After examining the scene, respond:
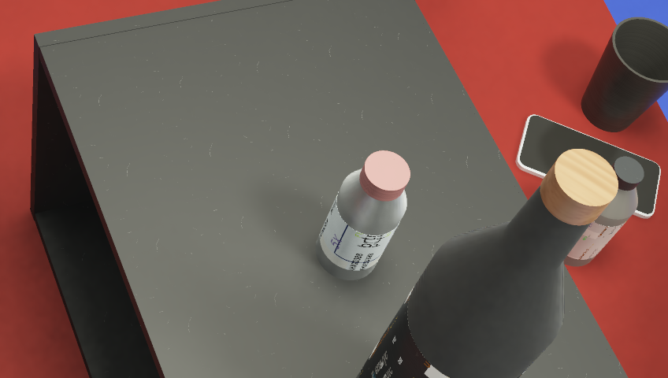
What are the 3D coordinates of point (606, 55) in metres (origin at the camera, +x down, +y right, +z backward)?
(-0.141, 0.288, -1.208)

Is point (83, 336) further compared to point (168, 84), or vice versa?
point (83, 336)

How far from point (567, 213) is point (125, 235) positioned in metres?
0.366

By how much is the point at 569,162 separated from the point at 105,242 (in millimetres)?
625

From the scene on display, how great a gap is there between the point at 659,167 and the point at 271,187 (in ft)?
1.929

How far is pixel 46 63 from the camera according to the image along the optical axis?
837mm

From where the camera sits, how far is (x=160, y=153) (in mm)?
819

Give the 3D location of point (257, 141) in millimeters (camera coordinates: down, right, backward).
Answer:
(-35, -57, -844)

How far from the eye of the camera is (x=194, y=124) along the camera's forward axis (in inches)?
33.04

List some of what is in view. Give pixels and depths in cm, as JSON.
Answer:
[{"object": "cup", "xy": [620, 83], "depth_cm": 120.1}]

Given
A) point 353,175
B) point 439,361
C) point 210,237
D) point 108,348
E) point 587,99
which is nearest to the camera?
point 439,361

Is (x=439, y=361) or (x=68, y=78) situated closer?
(x=439, y=361)

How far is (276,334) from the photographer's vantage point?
766 millimetres

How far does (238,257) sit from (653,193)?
60.5cm

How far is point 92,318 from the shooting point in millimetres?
1003

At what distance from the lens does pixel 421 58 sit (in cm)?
92.4

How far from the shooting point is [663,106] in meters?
2.563

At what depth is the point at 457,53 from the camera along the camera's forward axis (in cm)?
128.4
